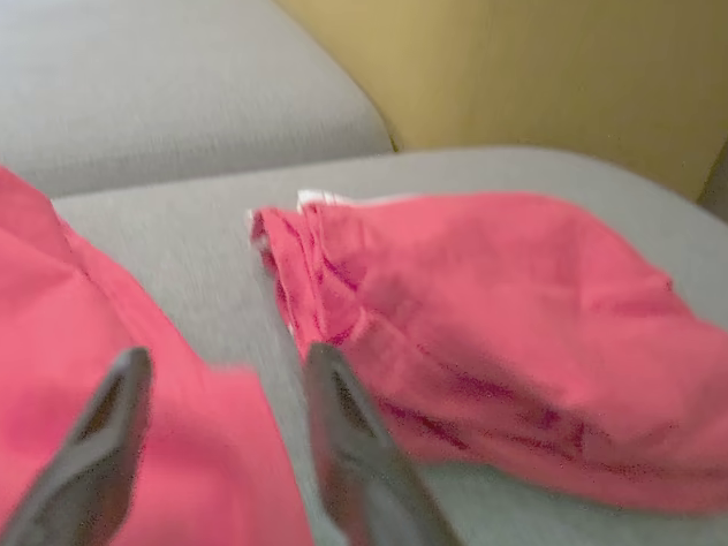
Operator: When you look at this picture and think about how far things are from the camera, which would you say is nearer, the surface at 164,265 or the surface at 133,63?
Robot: The surface at 164,265.
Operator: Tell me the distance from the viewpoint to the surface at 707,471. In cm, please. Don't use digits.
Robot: Nineteen centimetres.
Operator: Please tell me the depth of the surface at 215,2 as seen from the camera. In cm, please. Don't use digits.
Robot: Eighty-five centimetres.
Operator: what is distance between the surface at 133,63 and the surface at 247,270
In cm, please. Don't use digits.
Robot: Forty-three centimetres.
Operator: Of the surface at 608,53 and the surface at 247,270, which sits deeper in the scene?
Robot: The surface at 608,53.
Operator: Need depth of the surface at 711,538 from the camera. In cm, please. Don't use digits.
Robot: Nineteen centimetres.
